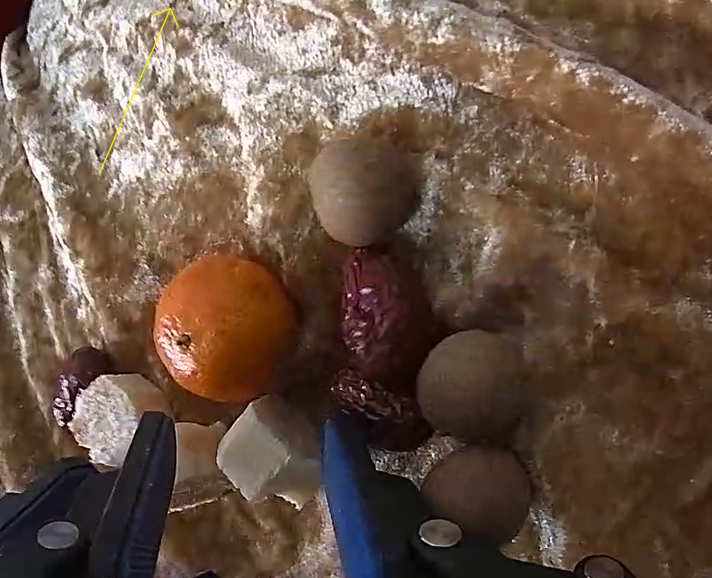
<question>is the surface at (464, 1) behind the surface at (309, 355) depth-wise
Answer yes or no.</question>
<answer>No</answer>
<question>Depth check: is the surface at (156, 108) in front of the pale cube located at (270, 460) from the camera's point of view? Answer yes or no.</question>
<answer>No</answer>
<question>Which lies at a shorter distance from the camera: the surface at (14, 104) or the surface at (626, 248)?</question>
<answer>The surface at (626, 248)</answer>
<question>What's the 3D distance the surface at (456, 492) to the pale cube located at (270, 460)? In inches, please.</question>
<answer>1.7 in</answer>
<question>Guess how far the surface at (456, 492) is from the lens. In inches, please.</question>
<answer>3.6 in</answer>
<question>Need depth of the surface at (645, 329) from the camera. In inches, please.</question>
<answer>3.7 in</answer>
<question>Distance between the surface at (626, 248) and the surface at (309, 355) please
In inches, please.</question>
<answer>3.0 in</answer>
